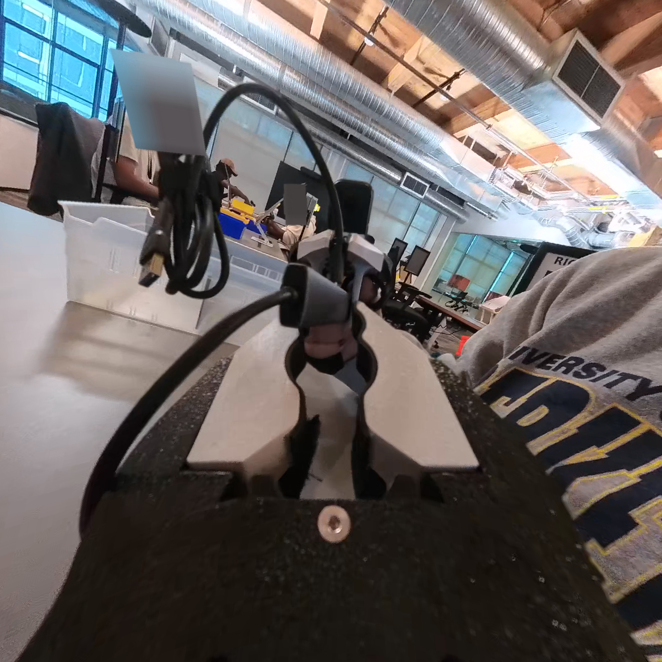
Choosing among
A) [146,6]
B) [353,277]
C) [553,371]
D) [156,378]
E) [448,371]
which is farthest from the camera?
[146,6]

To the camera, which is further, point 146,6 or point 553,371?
point 146,6

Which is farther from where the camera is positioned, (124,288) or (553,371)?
(124,288)

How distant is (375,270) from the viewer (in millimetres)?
194

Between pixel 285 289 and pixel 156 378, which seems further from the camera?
pixel 156 378

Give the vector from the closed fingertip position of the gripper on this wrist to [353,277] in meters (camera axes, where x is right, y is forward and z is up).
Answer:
(0.015, 0.041, 0.022)

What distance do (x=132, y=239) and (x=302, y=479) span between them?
0.286 metres

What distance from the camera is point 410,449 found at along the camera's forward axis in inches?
2.62

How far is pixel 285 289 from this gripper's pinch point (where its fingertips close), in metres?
0.061

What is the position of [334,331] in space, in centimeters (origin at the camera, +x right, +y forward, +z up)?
(0.3, 24.3, 0.0)

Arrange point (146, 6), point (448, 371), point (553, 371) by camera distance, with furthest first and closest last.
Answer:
point (146, 6) → point (553, 371) → point (448, 371)

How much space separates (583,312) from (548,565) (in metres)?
0.320

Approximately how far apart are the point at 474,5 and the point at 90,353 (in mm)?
3043

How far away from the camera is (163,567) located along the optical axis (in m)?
0.044

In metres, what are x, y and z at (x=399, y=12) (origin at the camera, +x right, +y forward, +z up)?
(0.508, 2.051, 2.352)

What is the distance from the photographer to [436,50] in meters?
3.174

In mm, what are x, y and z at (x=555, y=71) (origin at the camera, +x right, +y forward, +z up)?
(1667, 2061, 1928)

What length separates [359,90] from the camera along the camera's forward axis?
385.6 centimetres

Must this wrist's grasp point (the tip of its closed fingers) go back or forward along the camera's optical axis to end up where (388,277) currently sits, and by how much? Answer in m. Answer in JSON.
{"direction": "forward", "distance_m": 0.073}

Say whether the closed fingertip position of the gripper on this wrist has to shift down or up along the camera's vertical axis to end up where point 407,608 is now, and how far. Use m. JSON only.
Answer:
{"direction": "down", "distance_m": 0.056}

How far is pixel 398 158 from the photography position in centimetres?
497.2

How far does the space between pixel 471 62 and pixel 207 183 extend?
10.567ft

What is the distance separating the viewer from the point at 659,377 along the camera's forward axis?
0.210 metres

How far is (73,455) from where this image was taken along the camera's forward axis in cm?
16.2

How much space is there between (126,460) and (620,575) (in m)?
0.277

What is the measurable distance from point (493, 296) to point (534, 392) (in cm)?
534.9

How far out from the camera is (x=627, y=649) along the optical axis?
0.132 ft
